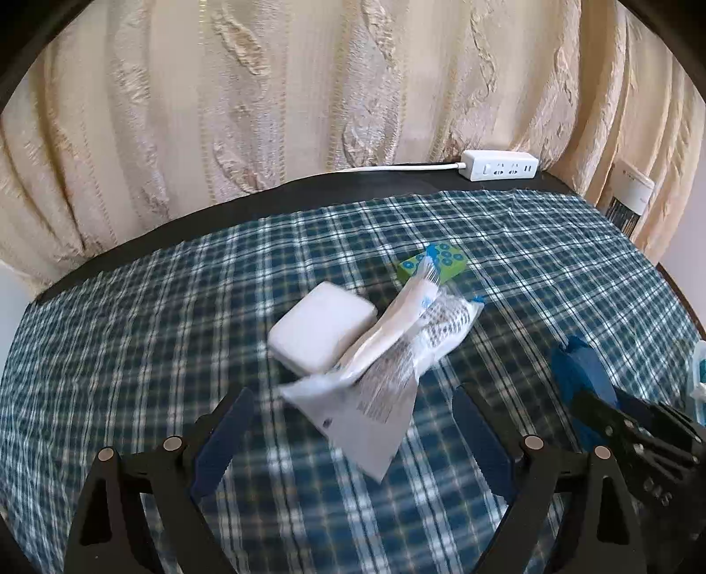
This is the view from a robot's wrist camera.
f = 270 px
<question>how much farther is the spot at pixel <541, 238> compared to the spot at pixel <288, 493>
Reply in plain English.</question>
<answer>Just about 143 millimeters.</answer>
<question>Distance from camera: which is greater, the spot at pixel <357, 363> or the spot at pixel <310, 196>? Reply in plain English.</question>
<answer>The spot at pixel <310, 196>, I'd say.</answer>
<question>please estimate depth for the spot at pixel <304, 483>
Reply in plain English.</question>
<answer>It's roughly 130 millimeters from the lens.</answer>
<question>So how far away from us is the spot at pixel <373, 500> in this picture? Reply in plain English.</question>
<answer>Looks like 123 millimeters.</answer>
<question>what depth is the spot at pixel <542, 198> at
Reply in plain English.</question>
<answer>I'd estimate 341 millimeters.</answer>
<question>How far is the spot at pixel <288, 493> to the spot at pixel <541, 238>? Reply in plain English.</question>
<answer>That's roughly 358 millimeters.</answer>
